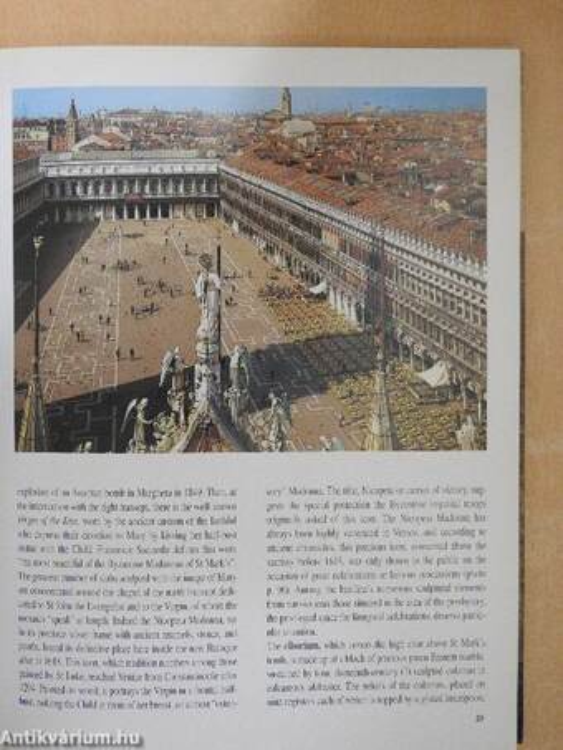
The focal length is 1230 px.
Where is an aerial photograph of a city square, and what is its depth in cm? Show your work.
Position in the image: (249, 269)
Edges: (14, 272), (484, 269)
Span in pixels = sqrt((484 - 14)^2 + (272 - 269)^2) = 470 px
Actual span ≈ 15.5 cm
Depth = focal length * actual span / span in pixels = 1230 * 15.5 / 470 = 40.6 cm
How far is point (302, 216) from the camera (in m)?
0.408
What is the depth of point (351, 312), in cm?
40.6
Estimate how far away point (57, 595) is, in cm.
40.2
